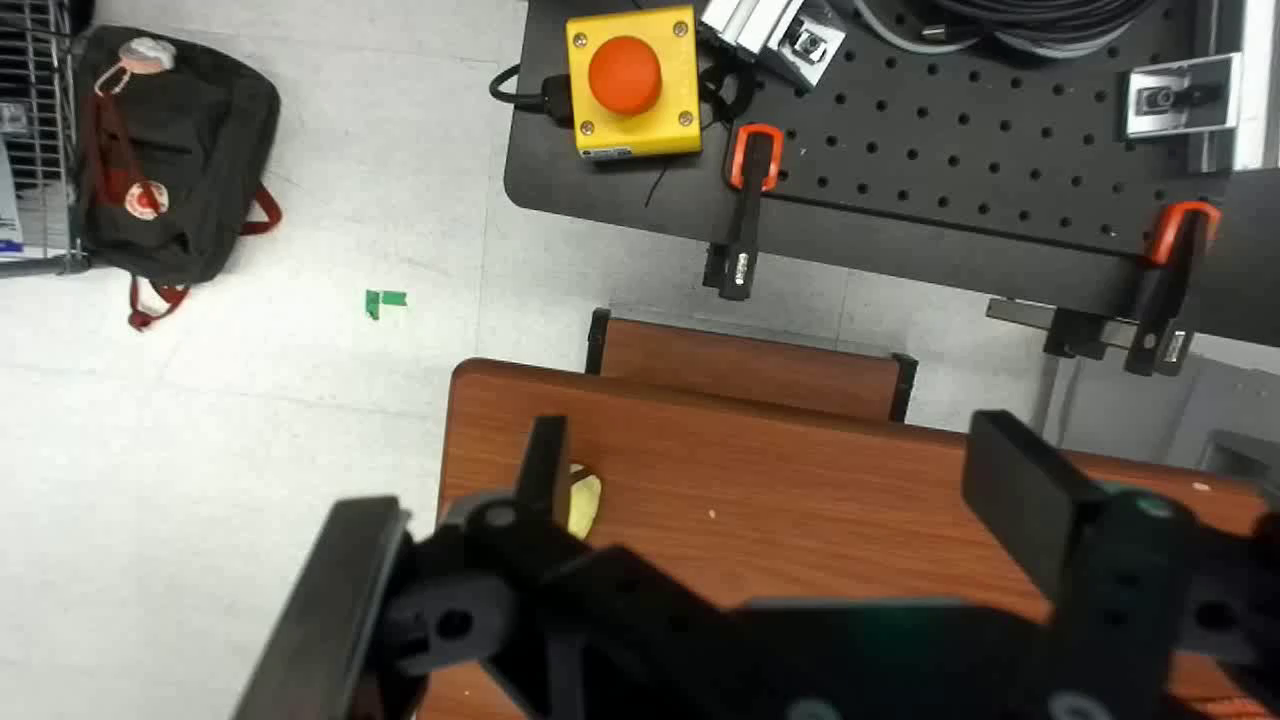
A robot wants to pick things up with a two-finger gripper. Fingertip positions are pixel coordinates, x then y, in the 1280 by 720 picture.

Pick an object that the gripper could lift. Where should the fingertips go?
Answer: [[1155, 274], [1202, 282]]

